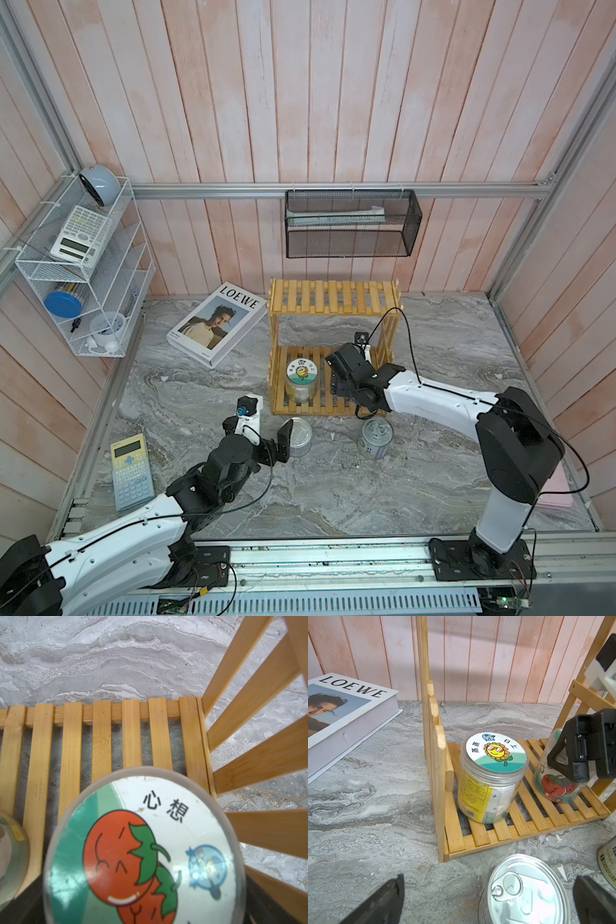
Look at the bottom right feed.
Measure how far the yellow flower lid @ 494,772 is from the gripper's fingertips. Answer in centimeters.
11.2 cm
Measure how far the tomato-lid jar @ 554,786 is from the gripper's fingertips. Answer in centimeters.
21.5 cm
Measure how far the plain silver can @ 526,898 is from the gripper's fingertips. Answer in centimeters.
8.6 cm
